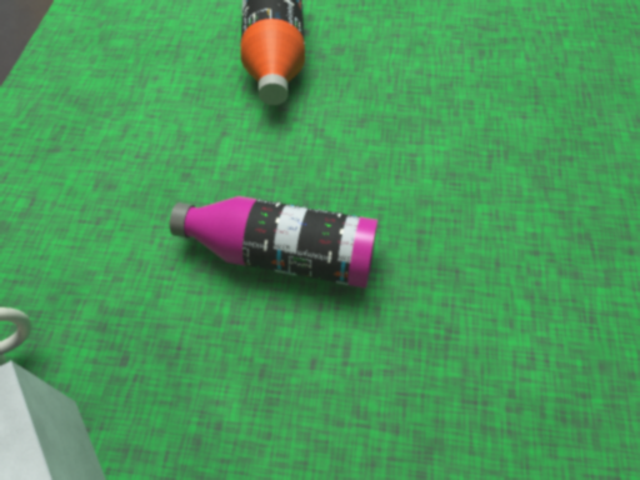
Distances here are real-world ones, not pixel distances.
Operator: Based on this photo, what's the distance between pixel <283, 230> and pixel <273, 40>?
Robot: 22.6 cm
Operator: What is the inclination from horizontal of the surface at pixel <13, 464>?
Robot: 0°
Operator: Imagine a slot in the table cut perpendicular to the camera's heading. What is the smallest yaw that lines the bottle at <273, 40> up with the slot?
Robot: 87°
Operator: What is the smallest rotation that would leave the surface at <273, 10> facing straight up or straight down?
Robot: 6°
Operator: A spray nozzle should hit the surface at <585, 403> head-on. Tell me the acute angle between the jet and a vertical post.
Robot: 0°
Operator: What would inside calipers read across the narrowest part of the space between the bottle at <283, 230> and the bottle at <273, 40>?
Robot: 13.0 cm
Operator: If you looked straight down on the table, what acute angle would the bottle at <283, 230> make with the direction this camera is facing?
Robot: 75°
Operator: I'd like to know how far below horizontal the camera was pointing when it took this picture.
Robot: 59°
